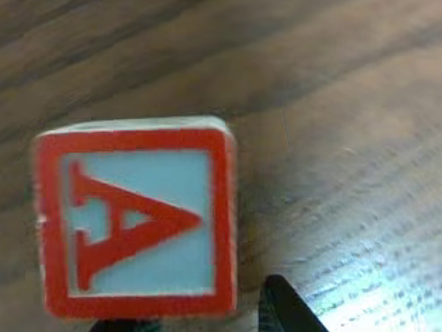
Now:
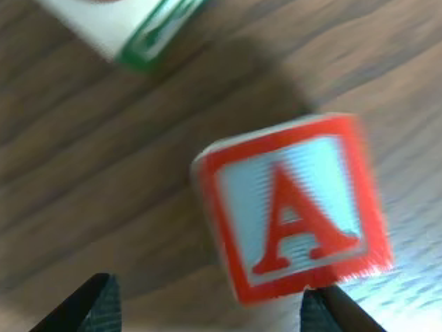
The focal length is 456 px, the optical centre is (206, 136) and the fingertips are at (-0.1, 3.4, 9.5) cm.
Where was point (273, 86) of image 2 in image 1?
[320, 32]
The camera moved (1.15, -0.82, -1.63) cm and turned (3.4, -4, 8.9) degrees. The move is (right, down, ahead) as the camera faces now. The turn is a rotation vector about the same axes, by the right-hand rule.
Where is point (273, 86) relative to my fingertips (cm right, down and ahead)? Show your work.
Match in image 1: (320, 32)
Lens distortion: small
Without the rotation = (320, 32) rotated by (-3.4, 4, -8.9) degrees = (337, 39)
Parallax in x = 337 - 273 = 64 px
Pixels from centre = 337 - 206 = 131 px
Depth = (focal length × move right - pixels from centre × move ahead) / parallax = (456 × 1.15 - 131 × (-1.63)) / 64 = (524.4 - (-213.53)) / 64 = 737.93 / 64 = 11.5 cm
Right of the camera = (x - centre x) × depth / focal length = (273 - 206) × 11.5 / 456 = 1.7 cm
Down from the camera = (y - centre y) × depth / focal length = (86 - 136) × 11.5 / 456 = -1.3 cm
Offset = (right, down, depth) - fingertips = (1.7, -1.3, 11.5) - (-0.1, 3.4, 9.5) = (1.8, -4.7, 2.0) cm
Between the fingers? no
